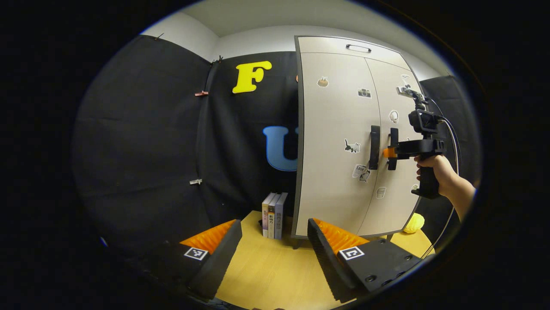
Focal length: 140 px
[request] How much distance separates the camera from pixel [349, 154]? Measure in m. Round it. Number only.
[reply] 0.38
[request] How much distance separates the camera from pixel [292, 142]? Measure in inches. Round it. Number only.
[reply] 33
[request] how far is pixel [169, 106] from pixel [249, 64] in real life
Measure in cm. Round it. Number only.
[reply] 66
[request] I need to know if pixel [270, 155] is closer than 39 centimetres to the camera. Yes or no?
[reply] no
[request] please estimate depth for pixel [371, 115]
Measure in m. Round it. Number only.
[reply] 0.33
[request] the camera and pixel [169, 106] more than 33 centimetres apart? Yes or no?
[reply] yes
